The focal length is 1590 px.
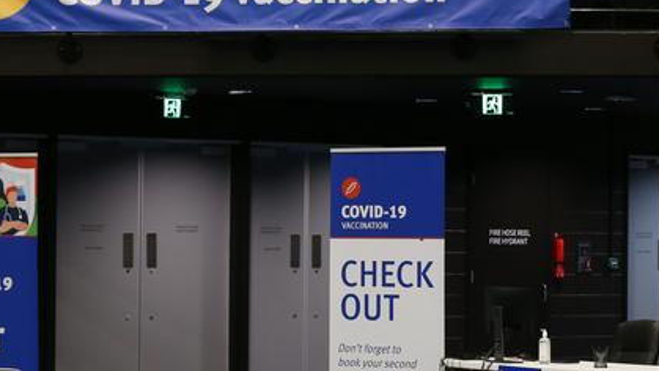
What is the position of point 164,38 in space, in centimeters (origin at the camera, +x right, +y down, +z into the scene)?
(-126, -112, 1207)

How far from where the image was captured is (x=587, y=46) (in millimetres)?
11751

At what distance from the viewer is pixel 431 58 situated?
12.0 metres

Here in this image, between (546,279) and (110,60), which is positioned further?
(546,279)

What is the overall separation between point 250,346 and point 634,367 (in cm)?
555

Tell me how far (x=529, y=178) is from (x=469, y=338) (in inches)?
66.7

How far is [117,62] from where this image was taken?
12103mm

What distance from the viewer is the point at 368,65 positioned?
11997 millimetres

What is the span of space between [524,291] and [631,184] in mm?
6129

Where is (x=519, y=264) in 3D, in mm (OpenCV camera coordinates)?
(1860, 776, 15639)

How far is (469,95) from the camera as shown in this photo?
45.7 feet

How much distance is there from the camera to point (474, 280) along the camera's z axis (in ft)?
51.3

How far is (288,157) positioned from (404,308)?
5687 mm

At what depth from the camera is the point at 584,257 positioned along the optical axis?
15.8 m

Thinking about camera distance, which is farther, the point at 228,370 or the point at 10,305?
the point at 228,370

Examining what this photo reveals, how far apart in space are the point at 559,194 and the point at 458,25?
4.56 meters

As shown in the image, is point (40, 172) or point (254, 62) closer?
point (254, 62)

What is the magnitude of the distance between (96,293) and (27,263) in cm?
407

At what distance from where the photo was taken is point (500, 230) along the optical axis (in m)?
15.7

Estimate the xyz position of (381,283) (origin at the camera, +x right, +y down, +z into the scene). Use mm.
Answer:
(316, 599, 9712)

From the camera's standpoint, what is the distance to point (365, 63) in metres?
12.0
